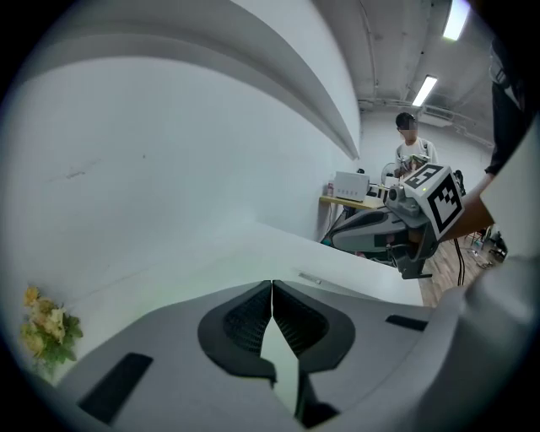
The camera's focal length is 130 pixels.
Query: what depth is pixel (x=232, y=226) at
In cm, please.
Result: 47.5
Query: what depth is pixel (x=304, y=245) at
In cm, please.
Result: 39.7
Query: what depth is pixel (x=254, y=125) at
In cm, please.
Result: 43.4
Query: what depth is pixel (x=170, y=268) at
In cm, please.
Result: 28.2
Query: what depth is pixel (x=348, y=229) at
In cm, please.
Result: 17.4
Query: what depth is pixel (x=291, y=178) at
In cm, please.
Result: 72.8
